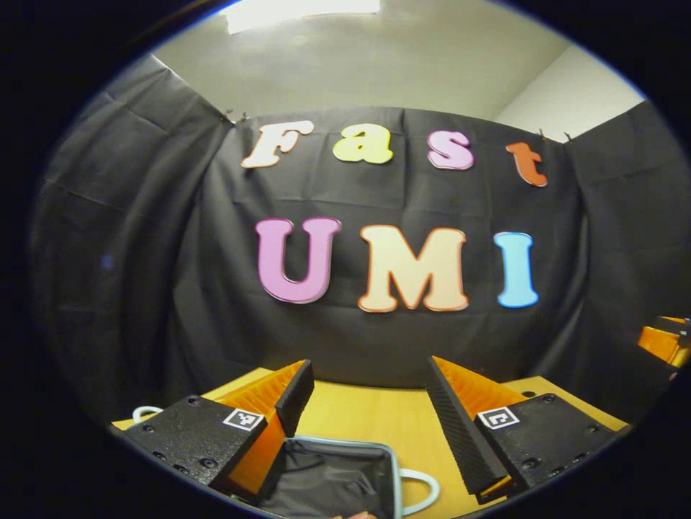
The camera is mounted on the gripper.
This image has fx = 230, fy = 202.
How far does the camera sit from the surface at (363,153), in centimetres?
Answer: 84.1
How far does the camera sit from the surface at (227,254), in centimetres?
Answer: 81.1
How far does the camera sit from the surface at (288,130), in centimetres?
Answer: 92.0
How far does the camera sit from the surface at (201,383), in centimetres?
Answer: 72.5
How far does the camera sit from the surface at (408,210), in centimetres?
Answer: 74.5
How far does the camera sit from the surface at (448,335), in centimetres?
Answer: 64.3
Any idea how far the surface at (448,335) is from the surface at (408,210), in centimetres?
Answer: 48.9
